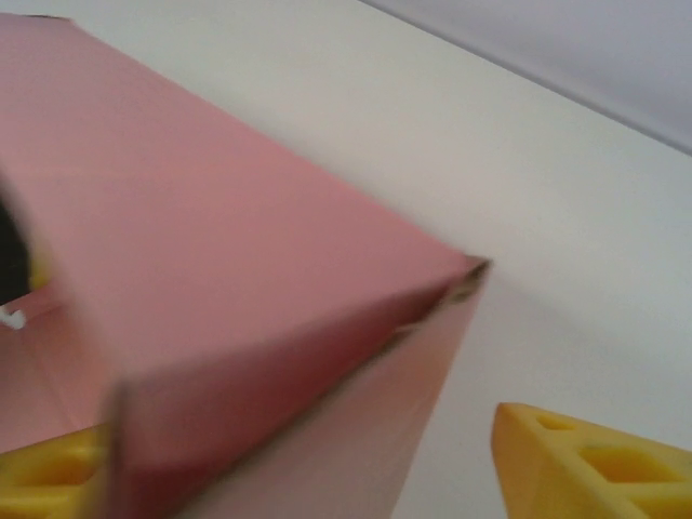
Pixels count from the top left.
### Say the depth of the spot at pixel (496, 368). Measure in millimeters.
~265 mm

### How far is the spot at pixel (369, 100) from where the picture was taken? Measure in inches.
~15.8 in

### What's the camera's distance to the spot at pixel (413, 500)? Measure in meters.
~0.222 m

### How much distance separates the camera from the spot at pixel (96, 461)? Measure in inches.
~2.8 in

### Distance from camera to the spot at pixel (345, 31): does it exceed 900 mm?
No

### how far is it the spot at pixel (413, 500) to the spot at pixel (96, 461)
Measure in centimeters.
~19.5 cm

